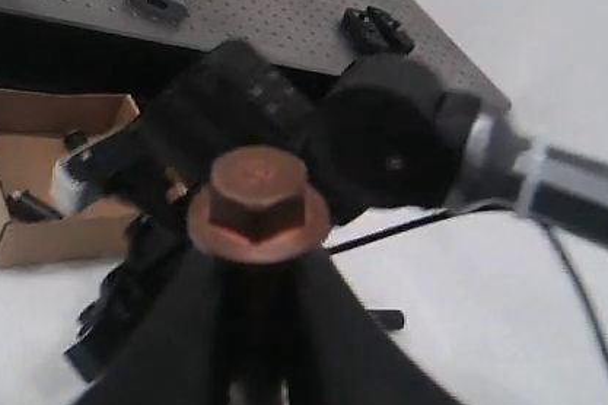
In normalised coordinates running from -1 at the right edge to +1 at the left edge, is the box located at 8,133's horizontal coordinate negative or positive? positive
Is a small rightward camera yaw a good way to centre the box located at 8,133? no
